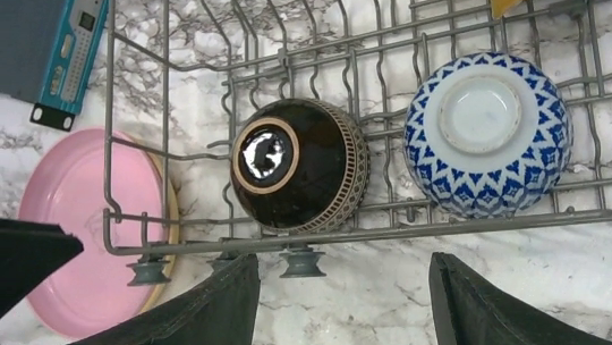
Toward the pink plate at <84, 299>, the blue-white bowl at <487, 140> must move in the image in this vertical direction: down.
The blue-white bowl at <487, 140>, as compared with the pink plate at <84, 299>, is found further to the right in the image.
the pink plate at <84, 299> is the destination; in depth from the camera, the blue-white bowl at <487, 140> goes farther
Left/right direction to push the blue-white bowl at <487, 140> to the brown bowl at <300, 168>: left.
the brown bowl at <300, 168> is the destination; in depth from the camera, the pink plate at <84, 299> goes closer
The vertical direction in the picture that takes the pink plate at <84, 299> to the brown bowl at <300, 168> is up.
